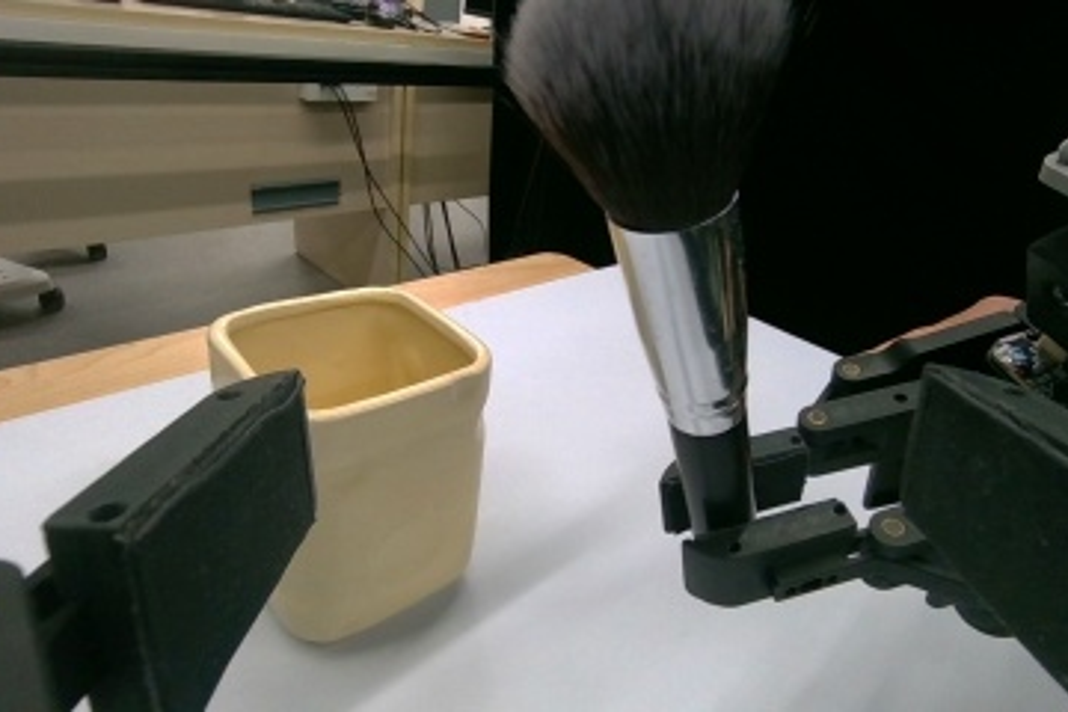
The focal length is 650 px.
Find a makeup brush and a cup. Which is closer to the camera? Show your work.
Makeup brush: pixel (639, 75), depth ~ 7.5 cm
Cup: pixel (393, 363), depth ~ 28.3 cm
Comparison: 7.5 < 28.3
Closer: makeup brush
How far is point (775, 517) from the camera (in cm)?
15.4
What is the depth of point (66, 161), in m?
1.160
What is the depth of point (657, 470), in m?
0.366
